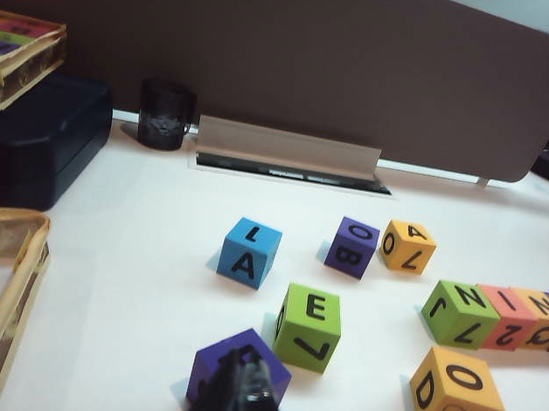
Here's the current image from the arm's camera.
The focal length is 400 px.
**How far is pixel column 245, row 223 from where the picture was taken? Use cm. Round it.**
45 centimeters, roughly.

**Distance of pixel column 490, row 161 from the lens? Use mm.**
Depth: 906 millimeters.

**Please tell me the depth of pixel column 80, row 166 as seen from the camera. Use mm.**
530 millimeters from the camera.

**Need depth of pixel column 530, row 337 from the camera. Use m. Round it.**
The camera is 0.45 meters from pixel column 530, row 337.

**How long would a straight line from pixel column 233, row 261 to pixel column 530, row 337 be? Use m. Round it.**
About 0.35 meters apart.

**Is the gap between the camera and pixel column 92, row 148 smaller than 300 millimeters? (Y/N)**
N

